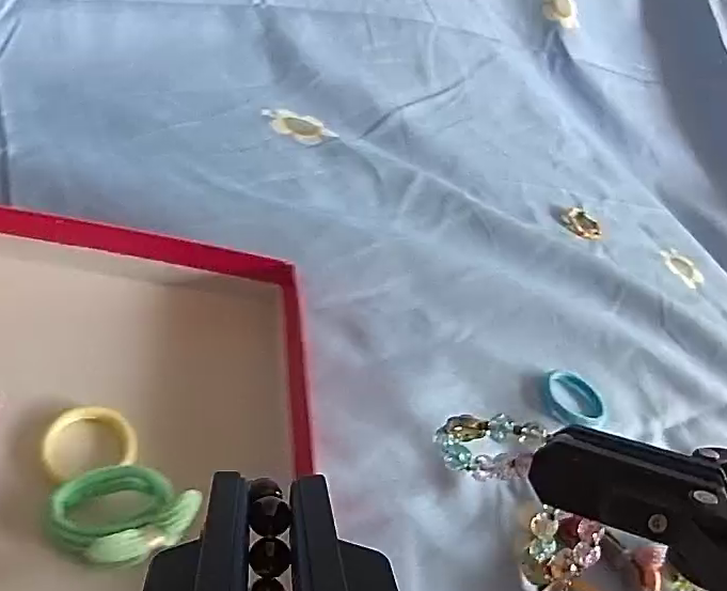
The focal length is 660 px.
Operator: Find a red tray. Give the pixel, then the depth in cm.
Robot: (296,395), 27 cm
